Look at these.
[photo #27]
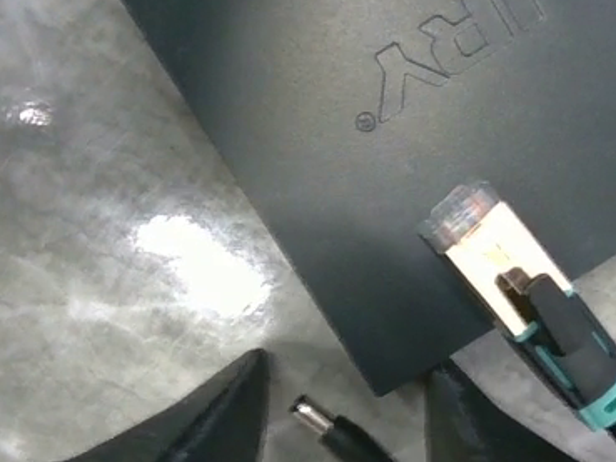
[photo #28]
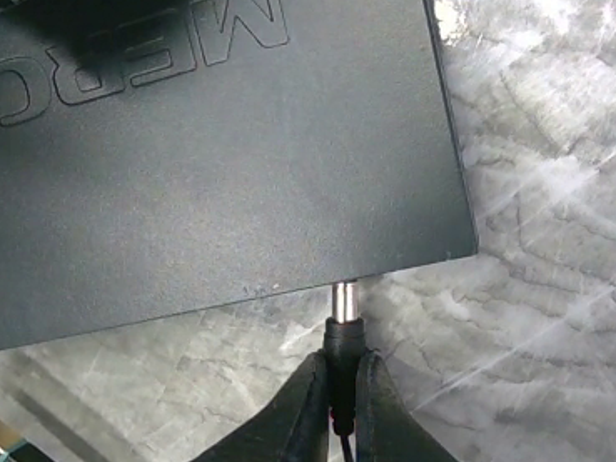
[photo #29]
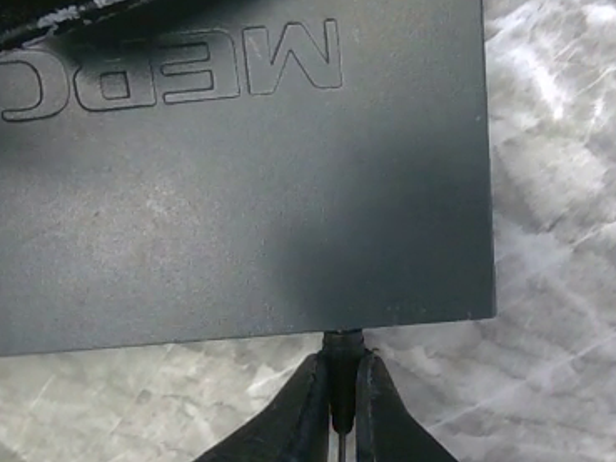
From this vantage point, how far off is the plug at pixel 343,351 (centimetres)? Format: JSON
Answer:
{"estimate_cm": 13.7}
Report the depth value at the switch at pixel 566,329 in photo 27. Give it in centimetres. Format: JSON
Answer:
{"estimate_cm": 8.9}
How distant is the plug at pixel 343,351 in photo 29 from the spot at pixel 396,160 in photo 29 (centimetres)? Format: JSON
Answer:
{"estimate_cm": 4.4}
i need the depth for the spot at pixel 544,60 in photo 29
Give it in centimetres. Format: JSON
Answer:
{"estimate_cm": 13.3}
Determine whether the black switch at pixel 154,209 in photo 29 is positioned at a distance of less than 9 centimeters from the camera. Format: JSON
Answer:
{"estimate": false}
